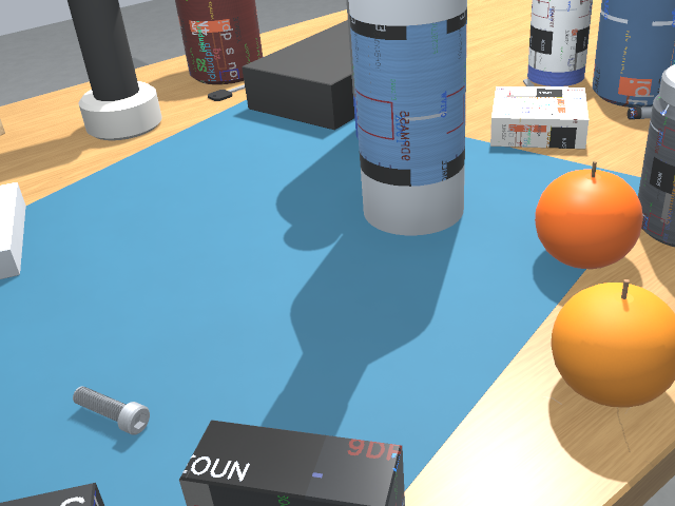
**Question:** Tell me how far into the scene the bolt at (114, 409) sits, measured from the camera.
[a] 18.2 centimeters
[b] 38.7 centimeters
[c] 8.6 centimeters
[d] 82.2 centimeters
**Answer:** [b] 38.7 centimeters

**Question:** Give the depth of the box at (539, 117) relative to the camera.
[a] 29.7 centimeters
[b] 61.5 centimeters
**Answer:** [b] 61.5 centimeters

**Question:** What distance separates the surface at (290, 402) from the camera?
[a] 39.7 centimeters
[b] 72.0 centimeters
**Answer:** [a] 39.7 centimeters

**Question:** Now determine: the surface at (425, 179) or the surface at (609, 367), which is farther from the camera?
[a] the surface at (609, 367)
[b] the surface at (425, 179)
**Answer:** [b] the surface at (425, 179)

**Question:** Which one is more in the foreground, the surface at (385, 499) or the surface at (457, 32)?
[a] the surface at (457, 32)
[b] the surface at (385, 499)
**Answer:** [b] the surface at (385, 499)

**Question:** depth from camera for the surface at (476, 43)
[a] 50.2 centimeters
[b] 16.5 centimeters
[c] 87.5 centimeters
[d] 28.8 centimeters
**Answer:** [c] 87.5 centimeters

